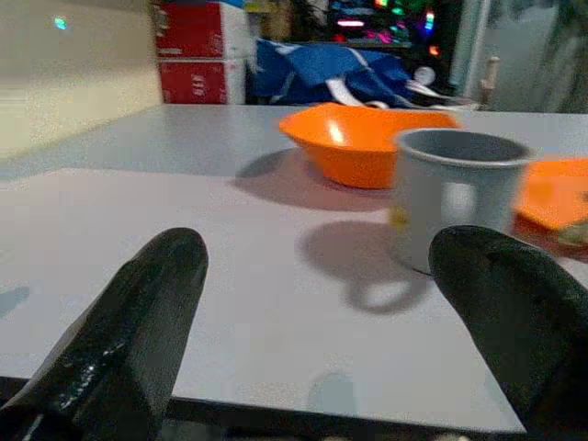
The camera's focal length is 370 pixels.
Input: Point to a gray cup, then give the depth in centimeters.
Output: <454, 197>, 21 centimetres
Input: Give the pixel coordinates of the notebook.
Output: I'd need a view that shows the notebook, and this one doesn't.
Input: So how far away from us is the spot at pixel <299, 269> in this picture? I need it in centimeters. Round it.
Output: 25 centimetres
